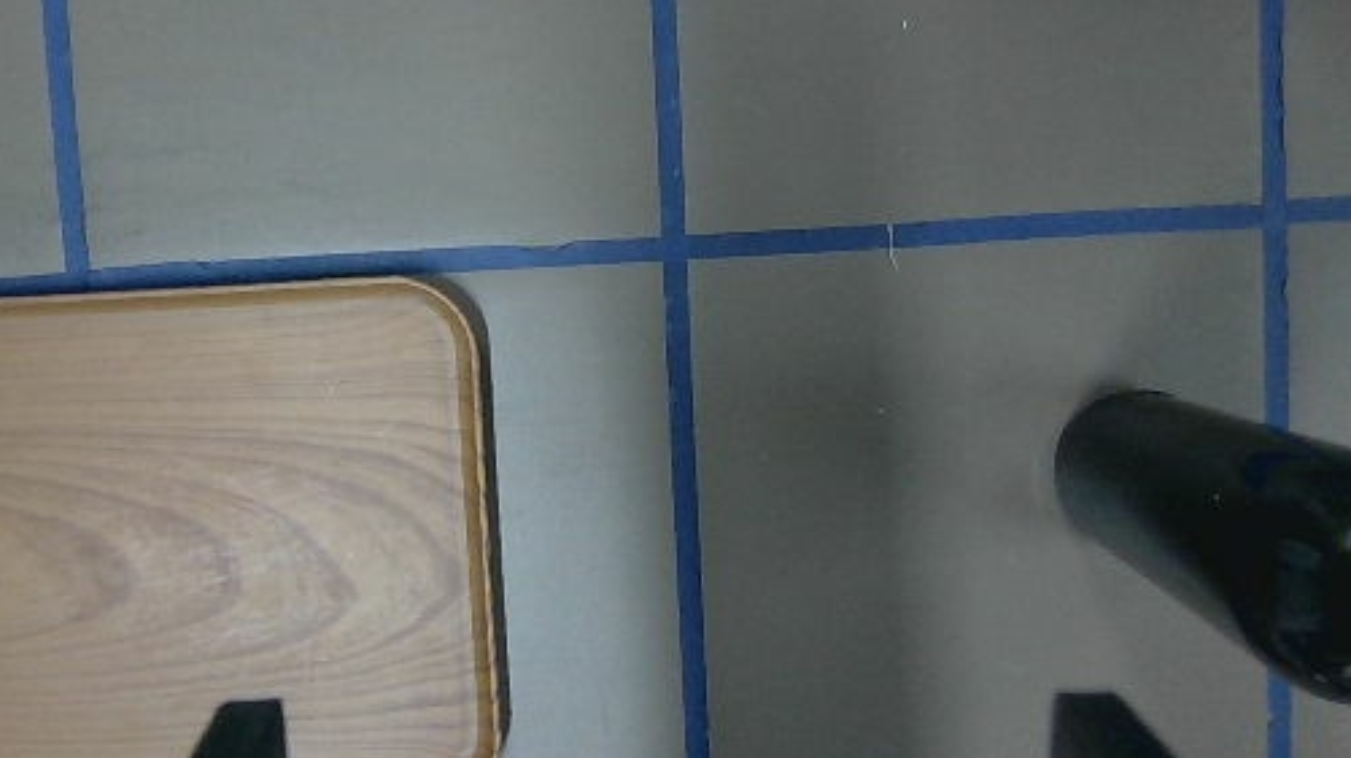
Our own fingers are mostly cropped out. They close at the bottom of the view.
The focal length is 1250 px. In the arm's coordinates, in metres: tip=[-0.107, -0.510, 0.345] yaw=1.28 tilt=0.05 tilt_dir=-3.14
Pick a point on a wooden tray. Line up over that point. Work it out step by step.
Wooden tray: at (55, 527)
Spot straight below the gripper: (607, 368)
Offset right in the image ≈ -0.228 m
Offset up in the image ≈ -0.063 m
Image right, in the arm's axes = (cos(yaw), sin(yaw)) = (cos(1.28), sin(1.28)) = (0.287, 0.958)
Image up, in the arm's axes = (-sin(yaw), cos(yaw)) = (-0.958, 0.287)
Move = offset right * image right + offset up * image up = -0.228 * (0.287, 0.958) + (-0.063) * (-0.958, 0.287) = (-0.005, -0.237) m
Target = tip + move = (-0.107, -0.510) + (-0.005, -0.237) = (-0.112, -0.747) m
Length of the move = sqrt((-0.005)^2 + (-0.237)^2) = 0.237 m
Lined up before moving (within 0.02 m)? 0.237 >= 0.02, so no
